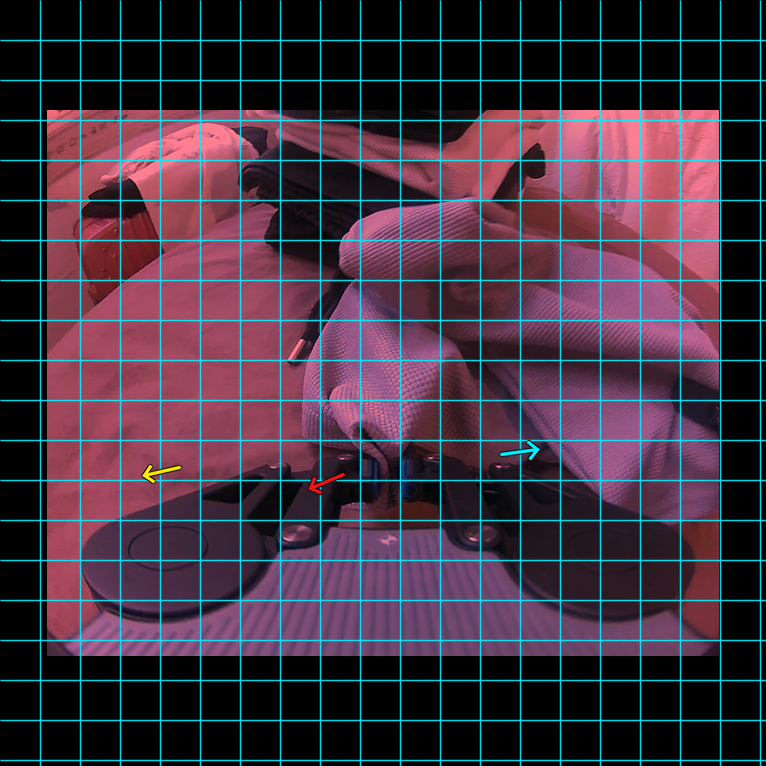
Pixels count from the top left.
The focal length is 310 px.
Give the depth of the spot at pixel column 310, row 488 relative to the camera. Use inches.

About 3.3 inches.

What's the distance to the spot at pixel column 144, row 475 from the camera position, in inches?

About 6.0 inches.

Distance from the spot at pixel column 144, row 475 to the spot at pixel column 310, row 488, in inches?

About 6.2 inches.

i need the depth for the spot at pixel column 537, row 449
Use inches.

About 6.4 inches.

